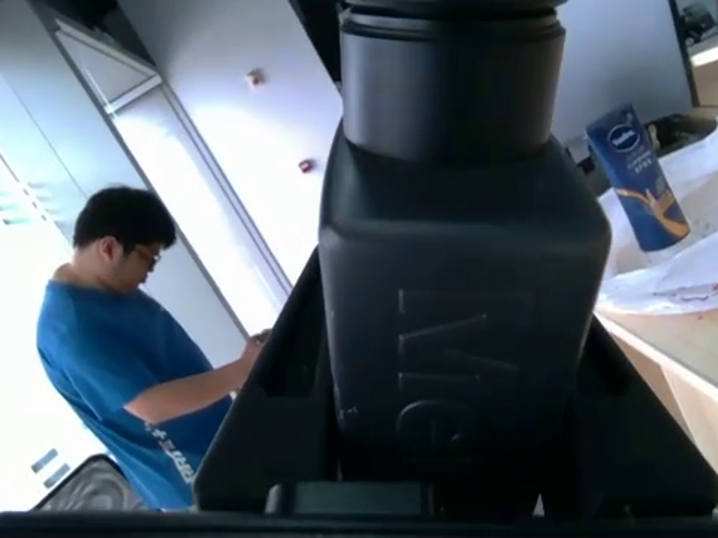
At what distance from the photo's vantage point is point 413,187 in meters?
0.06

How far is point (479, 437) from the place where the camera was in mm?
75

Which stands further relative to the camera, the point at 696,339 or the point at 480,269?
the point at 696,339

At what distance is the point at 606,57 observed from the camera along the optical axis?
2.828ft

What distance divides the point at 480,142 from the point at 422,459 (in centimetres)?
5.0

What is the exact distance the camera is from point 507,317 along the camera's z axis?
63 mm

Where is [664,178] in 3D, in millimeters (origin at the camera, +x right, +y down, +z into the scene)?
(354, -105, 537)

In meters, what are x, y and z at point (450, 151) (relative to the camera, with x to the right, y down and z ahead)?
(0.013, -0.016, 0.065)

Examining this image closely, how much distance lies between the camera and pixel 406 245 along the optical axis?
0.191ft

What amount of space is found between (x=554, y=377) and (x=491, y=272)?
0.02m

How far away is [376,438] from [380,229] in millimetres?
36

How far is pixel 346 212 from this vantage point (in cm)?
6.0

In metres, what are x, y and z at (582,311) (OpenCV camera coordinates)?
(0.029, 0.006, 0.062)

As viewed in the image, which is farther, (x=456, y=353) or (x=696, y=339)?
(x=696, y=339)

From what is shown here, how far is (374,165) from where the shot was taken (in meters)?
0.07

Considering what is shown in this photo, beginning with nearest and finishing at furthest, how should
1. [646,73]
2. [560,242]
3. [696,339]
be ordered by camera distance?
[560,242], [696,339], [646,73]

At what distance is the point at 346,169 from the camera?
0.07 m

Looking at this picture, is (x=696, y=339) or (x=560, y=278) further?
(x=696, y=339)

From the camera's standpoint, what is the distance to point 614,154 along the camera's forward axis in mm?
528

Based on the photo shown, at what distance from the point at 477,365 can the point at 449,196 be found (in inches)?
0.94

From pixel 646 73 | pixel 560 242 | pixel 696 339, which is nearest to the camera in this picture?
pixel 560 242
